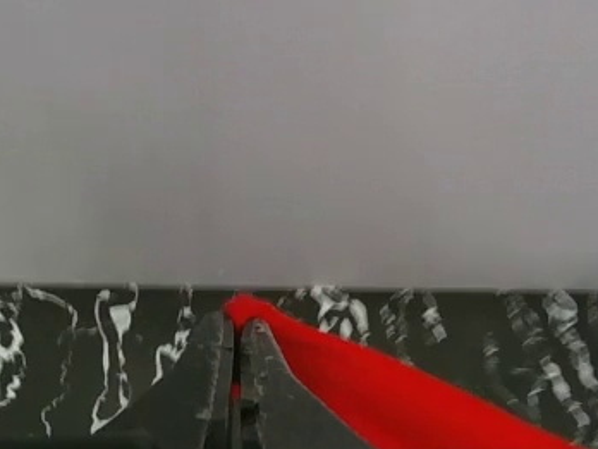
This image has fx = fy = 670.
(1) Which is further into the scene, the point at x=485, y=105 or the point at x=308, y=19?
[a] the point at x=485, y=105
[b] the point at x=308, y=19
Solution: a
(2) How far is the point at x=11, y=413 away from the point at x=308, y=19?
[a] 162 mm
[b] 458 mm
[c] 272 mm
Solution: c
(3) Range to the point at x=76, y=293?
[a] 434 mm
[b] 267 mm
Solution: a
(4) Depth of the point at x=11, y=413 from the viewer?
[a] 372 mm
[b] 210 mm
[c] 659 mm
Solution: a
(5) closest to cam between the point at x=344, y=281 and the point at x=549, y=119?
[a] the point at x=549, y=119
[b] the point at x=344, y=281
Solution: a
